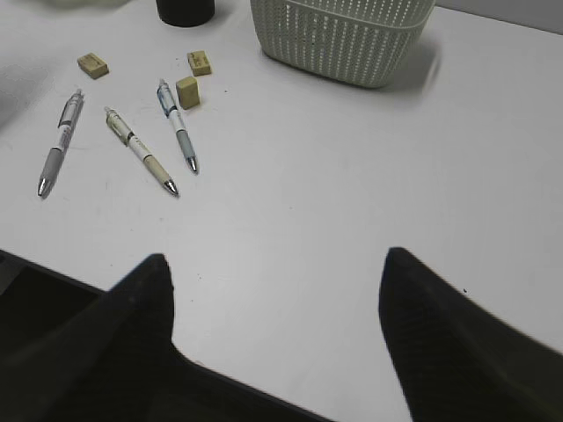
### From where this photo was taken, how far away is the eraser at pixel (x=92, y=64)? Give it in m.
About 0.509 m.

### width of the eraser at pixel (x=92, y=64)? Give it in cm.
About 3.5 cm.

